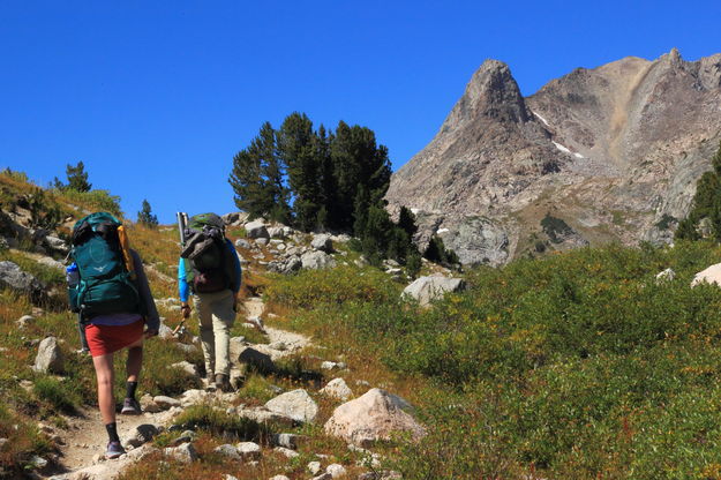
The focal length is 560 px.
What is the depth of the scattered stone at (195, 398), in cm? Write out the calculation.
Opposite edges: (179, 400), (207, 393)
Actual size ≈ 37.7 cm
Size in pixels = sqrt((207 - 179)^2 + (400 - 393)^2) = 29 px
Distance from the camera = focal length * actual size / size in pixels = 560 * 37.7 / 29 = 728.0 cm
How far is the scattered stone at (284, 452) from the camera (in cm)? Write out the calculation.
Opposite edges: (273, 448), (298, 456)
Actual size ≈ 26.2 cm
Size in pixels = sqrt((298 - 273)^2 + (456 - 448)^2) = 26 px
Distance from the camera = focal length * actual size / size in pixels = 560 * 26.2 / 26 = 564.3 cm
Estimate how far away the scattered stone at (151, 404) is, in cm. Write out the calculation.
Opposite edges: (140, 406), (159, 406)
Actual size ≈ 24.1 cm
Size in pixels = 159 - 140 = 19 px
Distance from the camera = focal length * actual size / size in pixels = 560 * 24.1 / 19 = 710.3 cm
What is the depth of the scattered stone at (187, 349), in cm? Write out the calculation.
Opposite edges: (176, 347), (198, 350)
Actual size ≈ 36.4 cm
Size in pixels = sqrt((198 - 176)^2 + (350 - 347)^2) = 22 px
Distance from the camera = focal length * actual size / size in pixels = 560 * 36.4 / 22 = 926.5 cm
